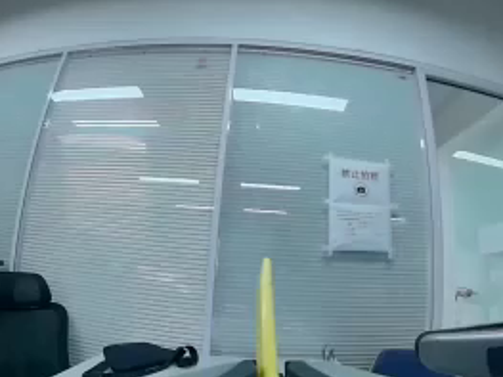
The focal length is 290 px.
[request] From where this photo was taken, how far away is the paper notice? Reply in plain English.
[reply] From where the picture was taken, the paper notice is about 4.3 ft away.
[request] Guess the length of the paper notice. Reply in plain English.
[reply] In real life, the paper notice is about 1.5 ft long.
